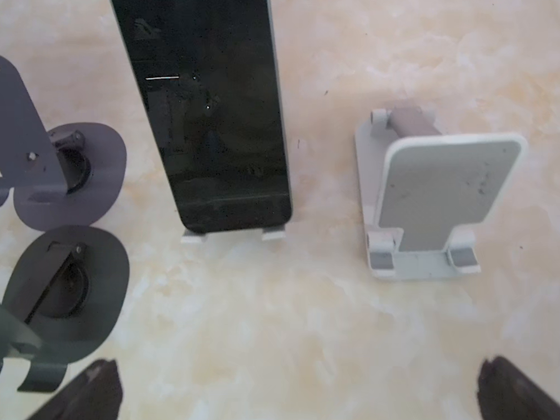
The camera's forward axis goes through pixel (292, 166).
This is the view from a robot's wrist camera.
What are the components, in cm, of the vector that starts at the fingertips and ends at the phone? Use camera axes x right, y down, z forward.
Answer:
(-4.8, -8.6, 9.4)
